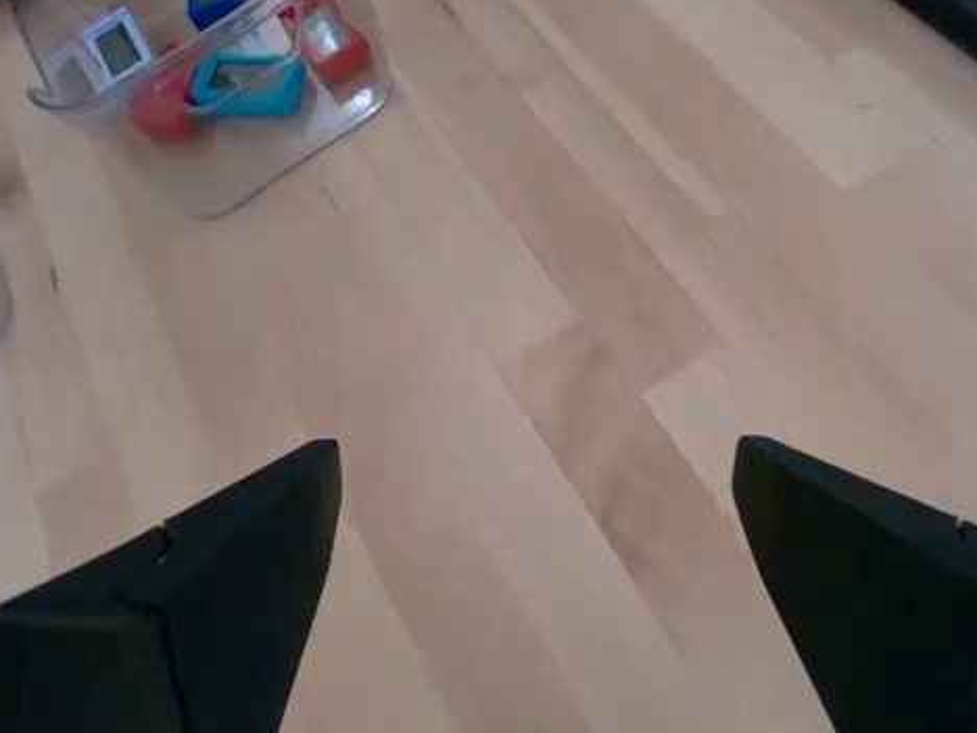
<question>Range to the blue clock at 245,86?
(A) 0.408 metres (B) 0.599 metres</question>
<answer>(A)</answer>
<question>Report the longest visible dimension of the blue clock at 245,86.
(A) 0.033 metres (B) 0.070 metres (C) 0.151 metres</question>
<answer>(B)</answer>
